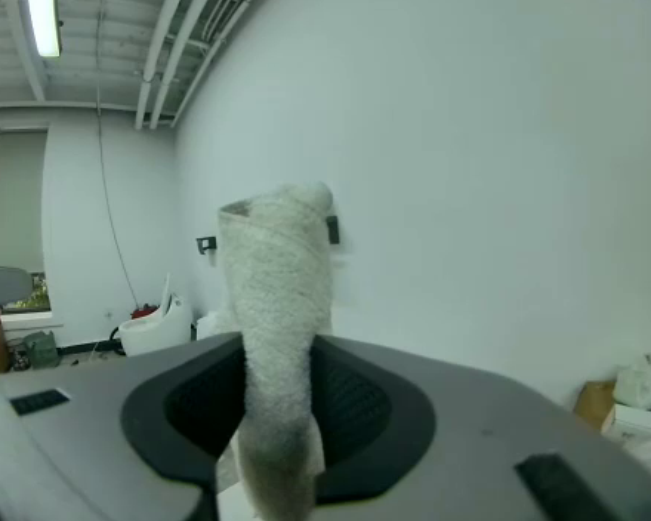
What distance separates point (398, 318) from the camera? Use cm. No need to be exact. That's 72 cm.
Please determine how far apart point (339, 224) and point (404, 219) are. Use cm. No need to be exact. Best guess: 24 cm.
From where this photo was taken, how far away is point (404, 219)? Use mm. 652 mm from the camera.
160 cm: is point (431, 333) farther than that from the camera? No
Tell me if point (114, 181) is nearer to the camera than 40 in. No
